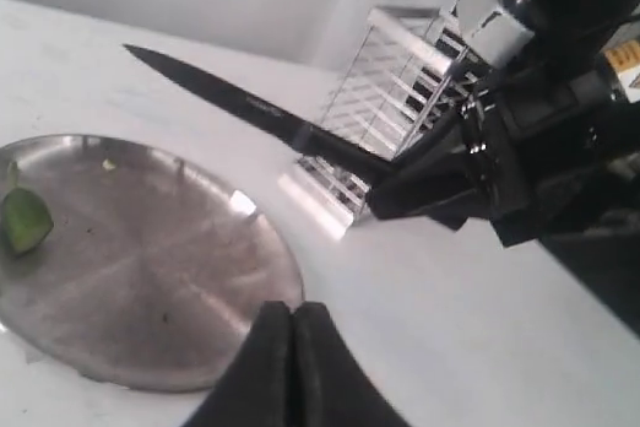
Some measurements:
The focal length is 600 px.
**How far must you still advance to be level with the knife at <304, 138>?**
Around 0.271 meters to go.

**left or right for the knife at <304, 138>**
The answer is right.

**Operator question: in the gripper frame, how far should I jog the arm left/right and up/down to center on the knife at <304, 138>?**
It's 0.011 meters right and 0.035 meters down.

